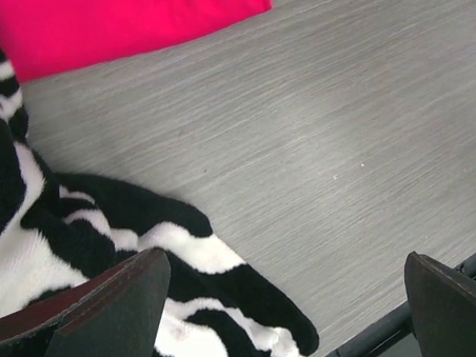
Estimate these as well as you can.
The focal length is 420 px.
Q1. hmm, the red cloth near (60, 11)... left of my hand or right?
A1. Looks like left.

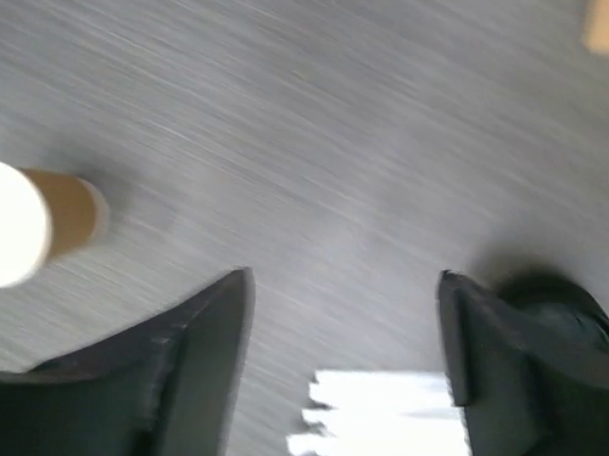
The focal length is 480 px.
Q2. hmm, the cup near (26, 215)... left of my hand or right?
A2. Looks like left.

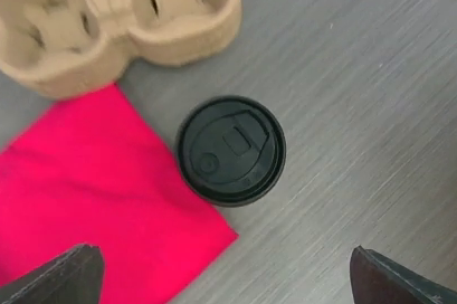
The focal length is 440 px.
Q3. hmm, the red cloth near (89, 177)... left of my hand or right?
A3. Looks like left.

